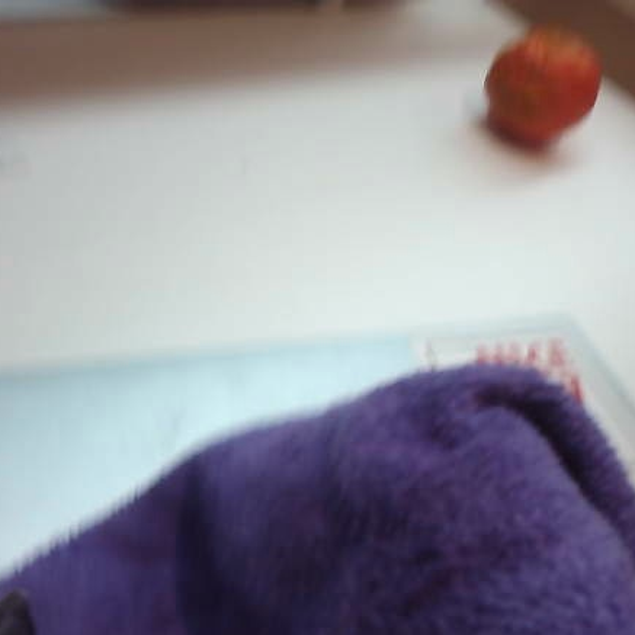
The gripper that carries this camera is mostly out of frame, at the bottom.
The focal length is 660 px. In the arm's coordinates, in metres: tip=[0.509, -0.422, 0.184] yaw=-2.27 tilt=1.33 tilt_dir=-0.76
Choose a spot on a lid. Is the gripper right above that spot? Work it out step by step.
Lid: pixel (93, 422)
Spot straight below the gripper: below the image
Error right in the image ~ -0.059 m
Error up in the image ~ 0.102 m
Image right, in the arm's axes = (cos(yaw), sin(yaw)) = (cos(-2.27), sin(-2.27)) = (-0.644, -0.765)
Image up, in the arm's axes = (-sin(yaw), cos(yaw)) = (0.765, -0.644)
Move = error right * image right + error up * image up = -0.059 * (-0.644, -0.765) + 0.102 * (0.765, -0.644) = (0.116, -0.021) m
Goal = tip + move = (0.509, -0.422) + (0.116, -0.021) = (0.625, -0.443) m
Length of the move = sqrt(0.116**2 + (-0.021)**2) = 0.118 m
Lined up (within 0.02 m)? 0.118 >= 0.02, so no
